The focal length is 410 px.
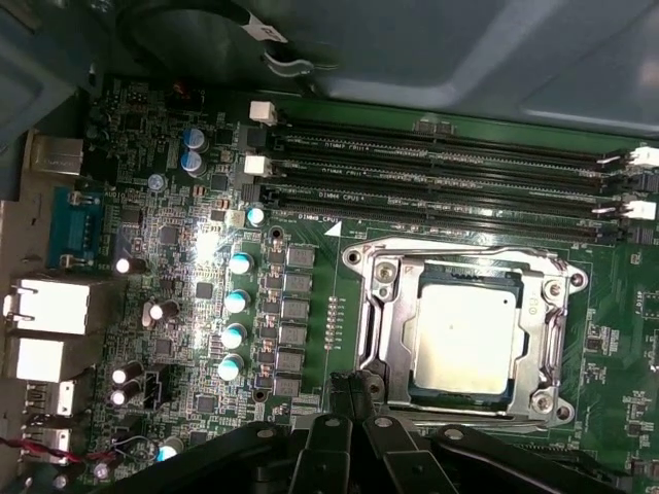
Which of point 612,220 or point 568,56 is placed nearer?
point 568,56

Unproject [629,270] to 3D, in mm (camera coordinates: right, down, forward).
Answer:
(130, 7, 174)

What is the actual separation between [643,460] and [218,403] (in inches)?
7.20

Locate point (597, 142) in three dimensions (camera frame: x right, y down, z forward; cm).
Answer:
(11.4, -4.7, 17.1)

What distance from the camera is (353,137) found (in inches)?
6.62

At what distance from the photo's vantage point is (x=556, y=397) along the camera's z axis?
16.6cm

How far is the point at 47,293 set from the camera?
0.447 ft

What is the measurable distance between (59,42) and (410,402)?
16.7cm

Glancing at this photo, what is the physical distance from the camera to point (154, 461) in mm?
167

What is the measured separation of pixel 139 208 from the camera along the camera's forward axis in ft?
0.547

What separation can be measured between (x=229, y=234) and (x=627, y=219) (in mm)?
160

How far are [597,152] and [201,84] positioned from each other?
0.168m

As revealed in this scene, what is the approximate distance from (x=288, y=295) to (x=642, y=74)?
0.142m

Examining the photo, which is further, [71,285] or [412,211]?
[412,211]

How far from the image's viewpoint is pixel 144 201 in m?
0.167

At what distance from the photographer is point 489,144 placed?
17.0 centimetres

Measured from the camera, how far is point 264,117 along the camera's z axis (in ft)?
0.493

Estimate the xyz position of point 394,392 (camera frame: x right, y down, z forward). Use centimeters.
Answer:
(2.7, 5.5, 16.3)

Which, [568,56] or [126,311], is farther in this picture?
[126,311]

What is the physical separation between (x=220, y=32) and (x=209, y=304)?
0.100m

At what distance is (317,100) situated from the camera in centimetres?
16.9
